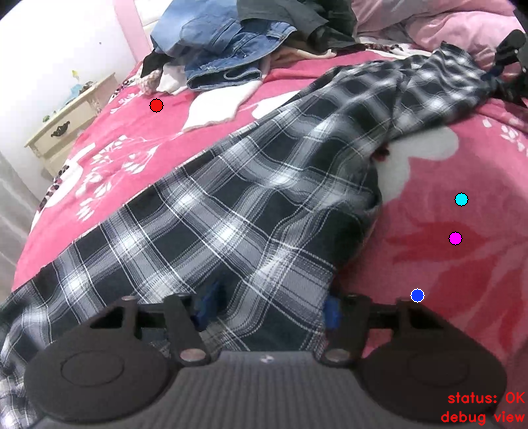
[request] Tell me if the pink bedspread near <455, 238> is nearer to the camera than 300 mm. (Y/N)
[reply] Y
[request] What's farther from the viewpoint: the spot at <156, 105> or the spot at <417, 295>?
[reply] the spot at <156, 105>
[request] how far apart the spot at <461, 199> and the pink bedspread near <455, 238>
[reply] 41 mm
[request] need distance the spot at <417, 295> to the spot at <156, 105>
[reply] 535 mm
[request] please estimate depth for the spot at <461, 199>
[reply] 155 mm
